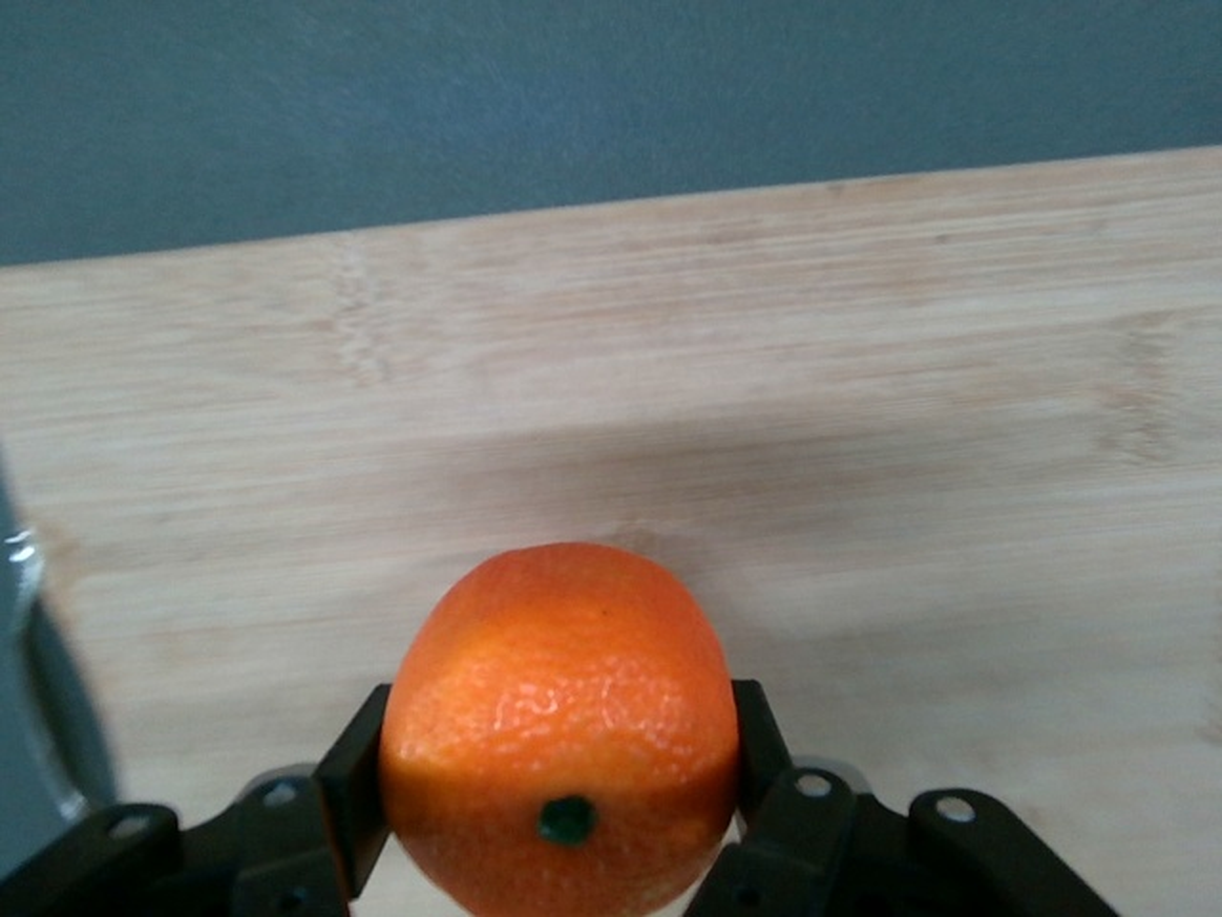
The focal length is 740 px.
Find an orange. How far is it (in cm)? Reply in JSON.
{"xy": [558, 763], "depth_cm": 11.7}
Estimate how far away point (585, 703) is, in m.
0.119
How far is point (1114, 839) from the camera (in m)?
0.207
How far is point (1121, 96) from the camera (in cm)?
17.1
